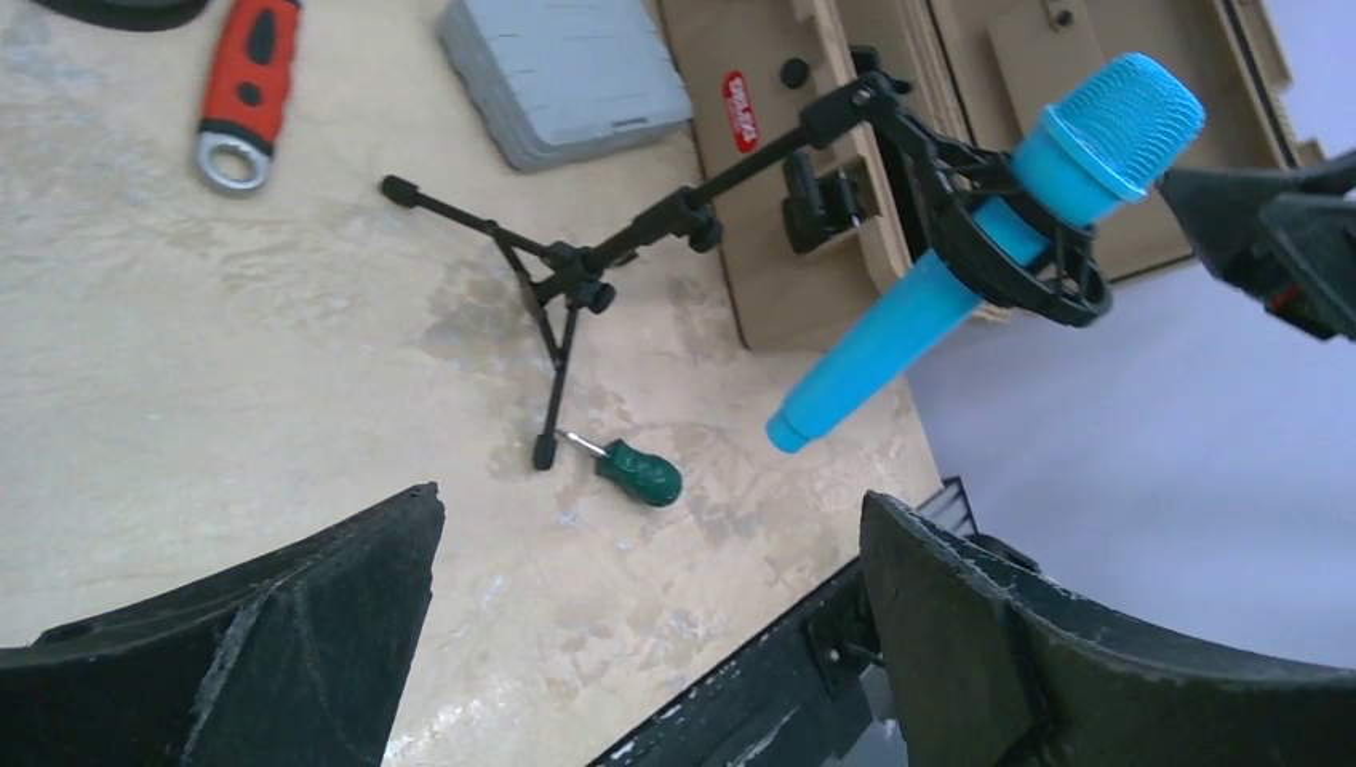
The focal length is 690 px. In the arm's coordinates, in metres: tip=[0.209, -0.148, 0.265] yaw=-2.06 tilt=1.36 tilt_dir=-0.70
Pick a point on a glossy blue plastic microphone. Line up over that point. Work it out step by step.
Glossy blue plastic microphone: at (1108, 139)
Spot straight below the gripper: (282, 610)
Gap right in the image ≈ 0.141 m
Gap up in the image ≈ 0.144 m
Image right, in the arm's axes = (cos(yaw), sin(yaw)) = (cos(-2.06), sin(-2.06)) = (-0.470, -0.883)
Image up, in the arm's axes = (-sin(yaw), cos(yaw)) = (0.883, -0.470)
Move = gap right * image right + gap up * image up = 0.141 * (-0.470, -0.883) + 0.144 * (0.883, -0.470) = (0.061, -0.192) m
Goal = tip + move = (0.209, -0.148) + (0.061, -0.192) = (0.270, -0.340) m
Length of the move = sqrt(0.061^2 + (-0.192)^2) = 0.201 m
Already lined up (within 0.02 m)? 0.201 >= 0.02, so no
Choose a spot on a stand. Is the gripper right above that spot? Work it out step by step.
Stand: at (1065, 296)
Spot straight below the gripper: (282, 610)
Gap right in the image ≈ 0.160 m
Gap up in the image ≈ 0.100 m
Image right, in the arm's axes = (cos(yaw), sin(yaw)) = (cos(-2.06), sin(-2.06)) = (-0.470, -0.883)
Image up, in the arm's axes = (-sin(yaw), cos(yaw)) = (0.883, -0.470)
Move = gap right * image right + gap up * image up = 0.160 * (-0.470, -0.883) + 0.100 * (0.883, -0.470) = (0.013, -0.188) m
Goal = tip + move = (0.209, -0.148) + (0.013, -0.188) = (0.222, -0.336) m
Length of the move = sqrt(0.013^2 + (-0.188)^2) = 0.188 m
Lined up (within 0.02 m)? 0.188 >= 0.02, so no
